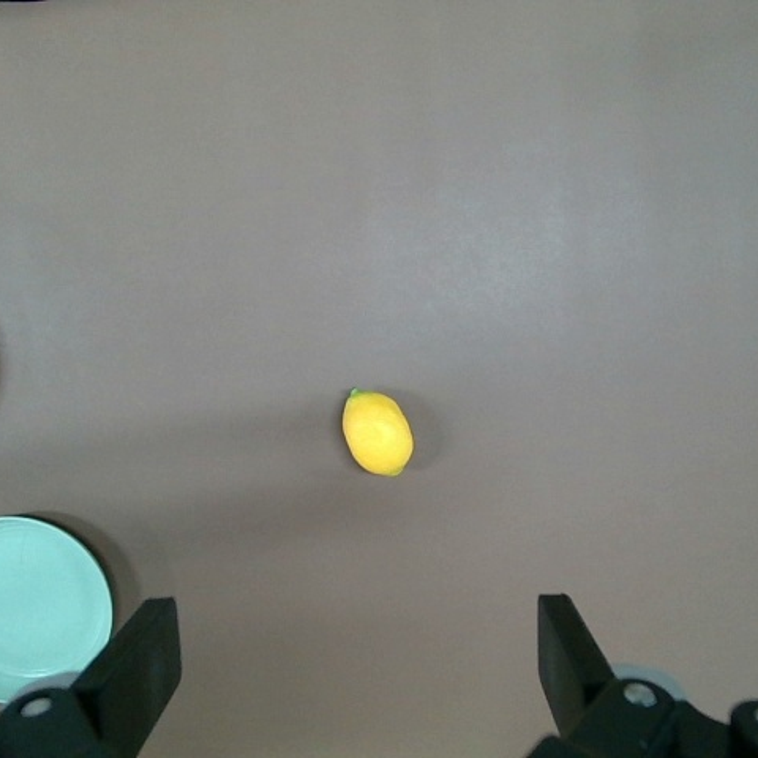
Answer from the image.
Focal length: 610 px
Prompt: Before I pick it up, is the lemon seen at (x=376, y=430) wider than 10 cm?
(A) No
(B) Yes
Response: (A) No

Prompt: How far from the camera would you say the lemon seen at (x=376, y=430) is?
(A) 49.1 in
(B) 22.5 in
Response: (B) 22.5 in

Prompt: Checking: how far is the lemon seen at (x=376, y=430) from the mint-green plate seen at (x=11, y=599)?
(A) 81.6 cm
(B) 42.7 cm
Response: (B) 42.7 cm

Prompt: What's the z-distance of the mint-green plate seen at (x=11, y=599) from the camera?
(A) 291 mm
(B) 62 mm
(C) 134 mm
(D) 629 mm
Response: (D) 629 mm

